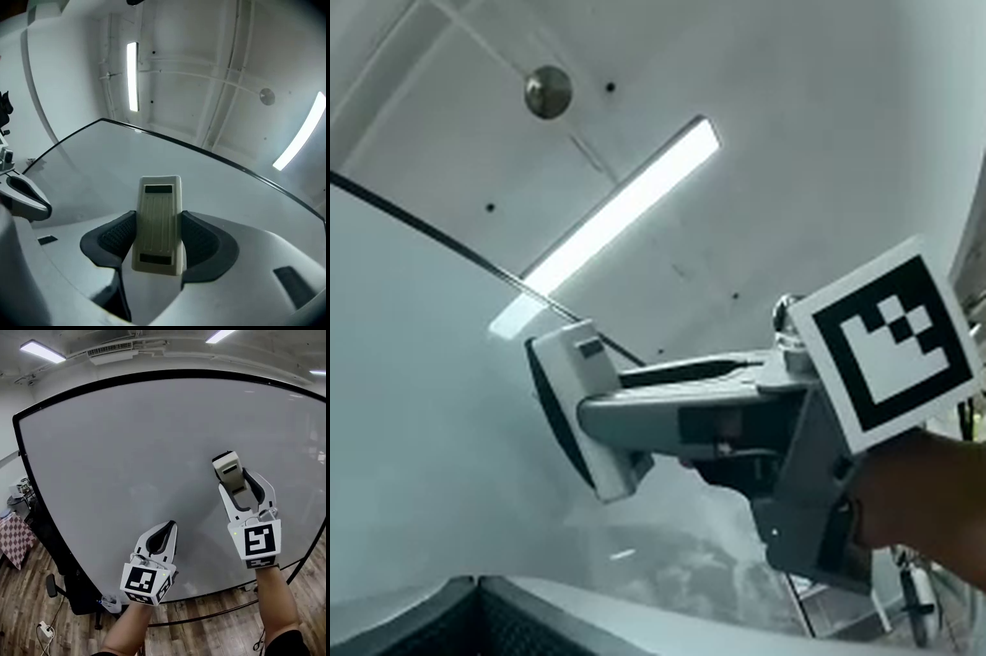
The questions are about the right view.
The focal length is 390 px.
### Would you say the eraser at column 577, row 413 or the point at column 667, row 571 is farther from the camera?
the point at column 667, row 571

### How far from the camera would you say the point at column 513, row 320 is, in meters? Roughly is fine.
0.36 meters

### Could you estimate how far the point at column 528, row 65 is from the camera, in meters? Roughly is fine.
1.82 meters

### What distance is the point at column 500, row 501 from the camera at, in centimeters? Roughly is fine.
18 centimeters

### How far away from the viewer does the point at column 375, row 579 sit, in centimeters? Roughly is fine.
9 centimeters

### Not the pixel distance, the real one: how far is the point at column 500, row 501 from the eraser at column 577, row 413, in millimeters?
70 millimeters

